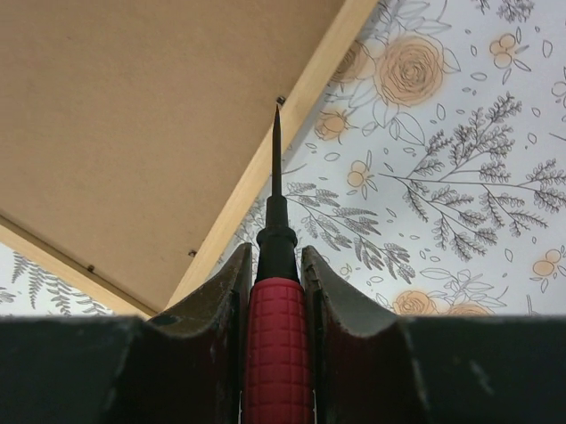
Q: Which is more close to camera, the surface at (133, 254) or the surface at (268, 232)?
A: surface at (268, 232)
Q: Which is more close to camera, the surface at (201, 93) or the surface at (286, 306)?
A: surface at (286, 306)
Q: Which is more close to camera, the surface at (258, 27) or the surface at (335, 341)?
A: surface at (335, 341)
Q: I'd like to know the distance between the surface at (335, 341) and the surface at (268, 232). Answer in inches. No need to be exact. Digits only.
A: 3
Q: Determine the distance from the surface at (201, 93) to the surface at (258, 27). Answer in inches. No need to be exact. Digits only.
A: 2
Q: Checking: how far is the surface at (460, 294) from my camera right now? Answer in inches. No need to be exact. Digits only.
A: 10
